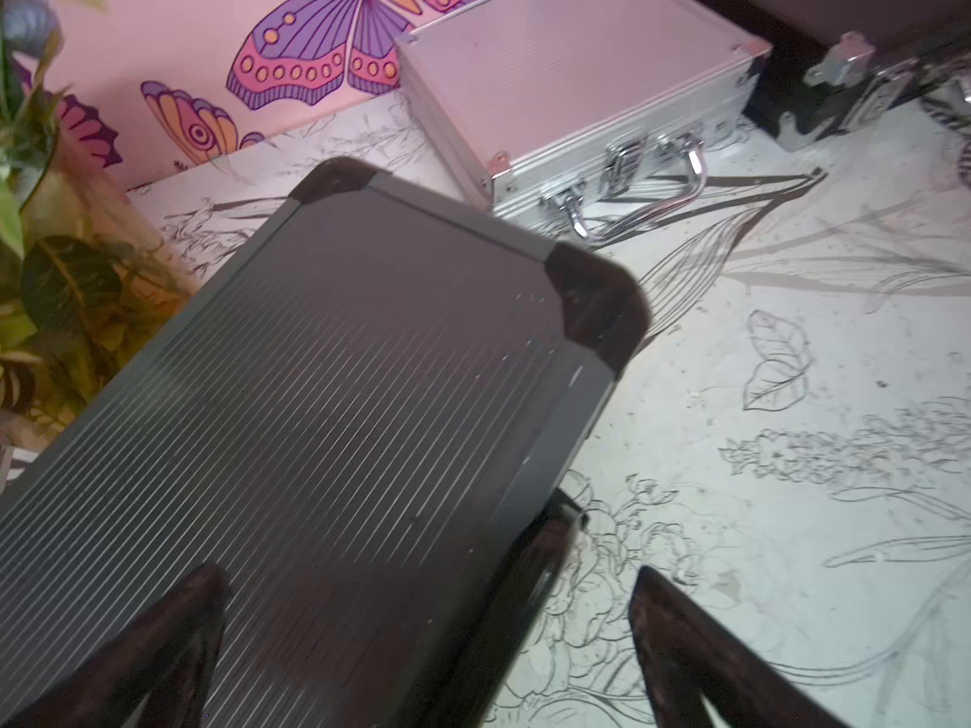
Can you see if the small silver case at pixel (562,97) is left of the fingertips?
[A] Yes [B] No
[B]
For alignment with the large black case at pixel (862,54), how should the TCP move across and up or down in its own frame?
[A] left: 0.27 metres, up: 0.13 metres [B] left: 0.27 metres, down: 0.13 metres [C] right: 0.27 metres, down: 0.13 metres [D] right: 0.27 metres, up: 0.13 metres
[D]
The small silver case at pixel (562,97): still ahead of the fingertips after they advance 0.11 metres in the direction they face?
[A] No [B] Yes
[B]
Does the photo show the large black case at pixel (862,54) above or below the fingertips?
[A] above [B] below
[A]
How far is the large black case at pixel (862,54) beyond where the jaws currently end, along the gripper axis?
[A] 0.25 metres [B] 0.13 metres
[A]
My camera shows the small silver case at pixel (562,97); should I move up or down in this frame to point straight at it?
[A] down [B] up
[B]
